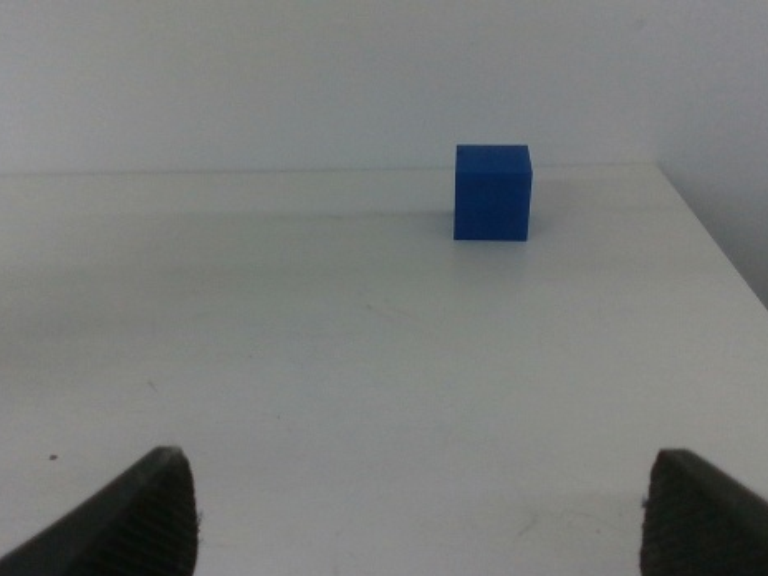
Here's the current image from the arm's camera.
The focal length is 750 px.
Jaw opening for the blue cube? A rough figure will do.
5 centimetres.

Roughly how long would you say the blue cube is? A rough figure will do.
7 centimetres.

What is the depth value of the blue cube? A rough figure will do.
50 centimetres.

